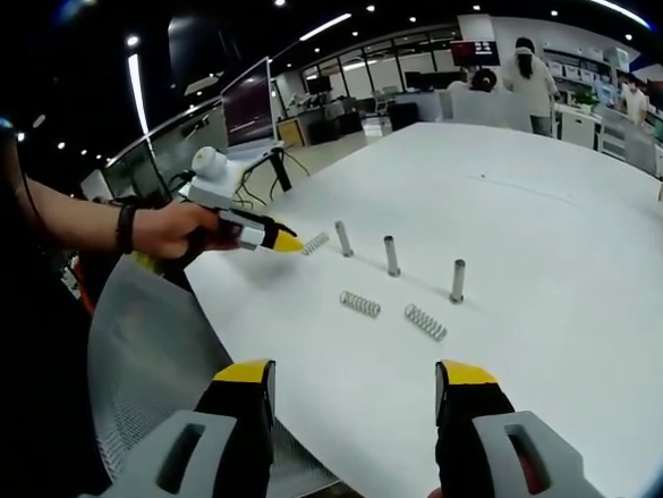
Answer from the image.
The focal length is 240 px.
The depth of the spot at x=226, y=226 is 30 centimeters.
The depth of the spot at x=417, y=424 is 16 centimeters.
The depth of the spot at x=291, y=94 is 524 centimeters.
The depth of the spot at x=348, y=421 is 18 centimeters.
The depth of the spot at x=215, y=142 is 516 centimeters.
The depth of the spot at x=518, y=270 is 24 centimeters.
